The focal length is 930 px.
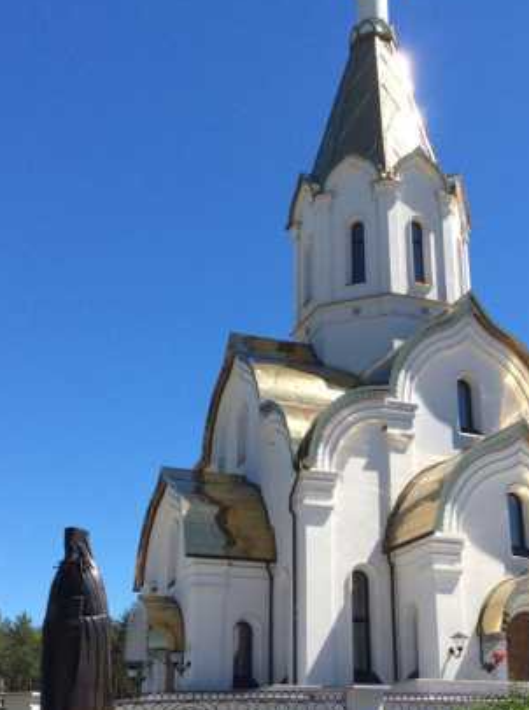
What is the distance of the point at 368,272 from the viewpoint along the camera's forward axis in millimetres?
22084

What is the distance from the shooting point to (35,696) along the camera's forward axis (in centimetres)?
1197

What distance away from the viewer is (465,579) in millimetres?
16372

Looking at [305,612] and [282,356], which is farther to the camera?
[282,356]

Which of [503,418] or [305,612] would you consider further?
[503,418]

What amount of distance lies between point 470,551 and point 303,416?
4359 millimetres

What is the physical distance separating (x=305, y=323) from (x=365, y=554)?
7214mm

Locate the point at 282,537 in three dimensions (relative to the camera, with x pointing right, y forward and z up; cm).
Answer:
(36, 1815, -360)

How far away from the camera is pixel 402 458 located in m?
18.4

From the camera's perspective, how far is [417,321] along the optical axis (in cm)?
2163

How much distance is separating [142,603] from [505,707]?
10.5m

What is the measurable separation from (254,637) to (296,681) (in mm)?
2102

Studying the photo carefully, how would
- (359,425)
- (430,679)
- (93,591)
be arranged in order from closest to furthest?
(93,591)
(430,679)
(359,425)

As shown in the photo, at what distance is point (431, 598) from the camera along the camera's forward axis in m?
15.9

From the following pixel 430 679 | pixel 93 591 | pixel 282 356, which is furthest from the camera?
pixel 282 356

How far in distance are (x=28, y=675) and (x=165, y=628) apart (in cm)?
4619

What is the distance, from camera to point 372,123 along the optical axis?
2379 centimetres

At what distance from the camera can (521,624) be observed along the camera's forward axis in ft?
55.7

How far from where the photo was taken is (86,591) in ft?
24.5

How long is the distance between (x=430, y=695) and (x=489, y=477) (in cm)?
525

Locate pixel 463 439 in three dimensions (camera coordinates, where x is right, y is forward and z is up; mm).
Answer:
(4163, 19177, -1759)

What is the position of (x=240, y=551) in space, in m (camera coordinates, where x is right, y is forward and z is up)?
(-0.47, 18.18, -3.87)

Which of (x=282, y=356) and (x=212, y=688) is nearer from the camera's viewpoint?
(x=212, y=688)
